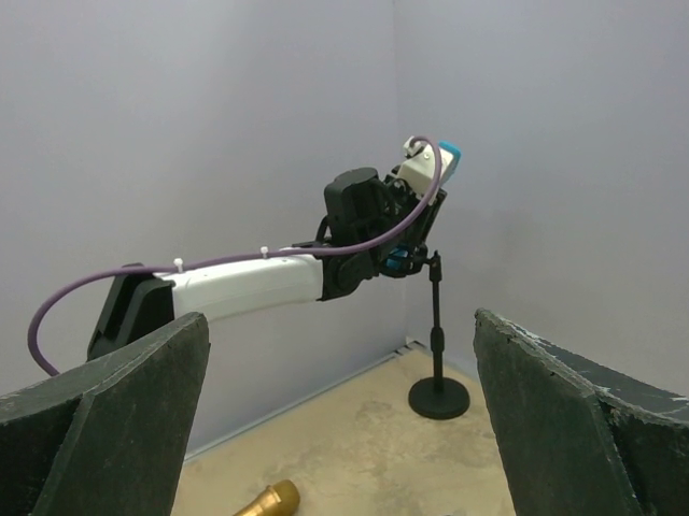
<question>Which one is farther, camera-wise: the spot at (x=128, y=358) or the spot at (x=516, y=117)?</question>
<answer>the spot at (x=516, y=117)</answer>
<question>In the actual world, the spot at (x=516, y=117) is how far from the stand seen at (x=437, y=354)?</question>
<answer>16.0 inches</answer>
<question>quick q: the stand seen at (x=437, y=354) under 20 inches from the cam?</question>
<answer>no</answer>
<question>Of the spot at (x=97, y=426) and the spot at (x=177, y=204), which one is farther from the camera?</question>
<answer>the spot at (x=177, y=204)</answer>
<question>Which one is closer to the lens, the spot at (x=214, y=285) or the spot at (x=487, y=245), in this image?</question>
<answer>the spot at (x=214, y=285)</answer>
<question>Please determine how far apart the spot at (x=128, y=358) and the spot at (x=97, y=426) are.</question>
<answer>0.8 inches</answer>
